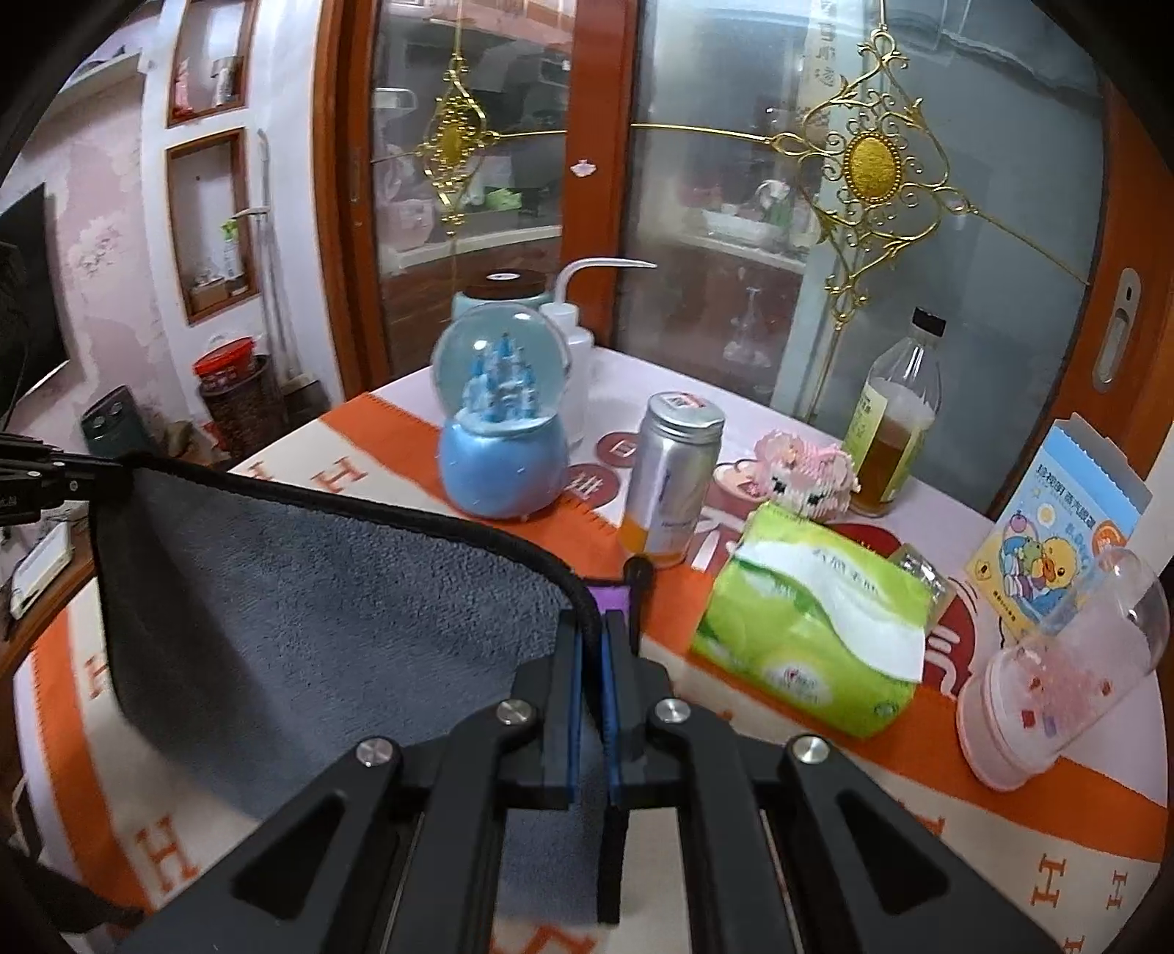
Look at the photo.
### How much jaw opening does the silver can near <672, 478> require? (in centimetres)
It measures about 5.0 centimetres.

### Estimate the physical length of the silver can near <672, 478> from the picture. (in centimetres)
close to 11.5 centimetres

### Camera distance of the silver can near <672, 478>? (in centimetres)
26.8 centimetres from the camera.

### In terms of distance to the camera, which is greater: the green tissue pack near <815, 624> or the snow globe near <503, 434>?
The snow globe is the more distant one.

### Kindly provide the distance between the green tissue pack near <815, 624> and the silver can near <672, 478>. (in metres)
0.120 metres or so.

